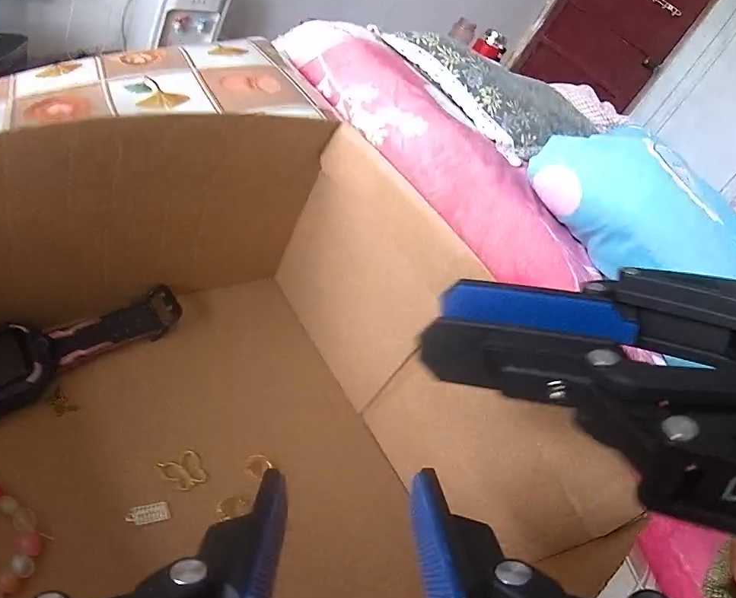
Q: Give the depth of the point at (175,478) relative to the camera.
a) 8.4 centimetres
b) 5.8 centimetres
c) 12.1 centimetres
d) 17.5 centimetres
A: d) 17.5 centimetres
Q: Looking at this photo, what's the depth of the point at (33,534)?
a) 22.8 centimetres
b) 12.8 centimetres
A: b) 12.8 centimetres
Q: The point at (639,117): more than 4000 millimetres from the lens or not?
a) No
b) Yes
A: a) No
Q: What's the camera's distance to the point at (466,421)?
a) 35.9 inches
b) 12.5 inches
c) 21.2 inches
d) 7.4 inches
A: d) 7.4 inches
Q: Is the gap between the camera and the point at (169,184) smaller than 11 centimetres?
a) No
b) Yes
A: a) No
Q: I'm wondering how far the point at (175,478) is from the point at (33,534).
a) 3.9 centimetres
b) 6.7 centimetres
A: b) 6.7 centimetres
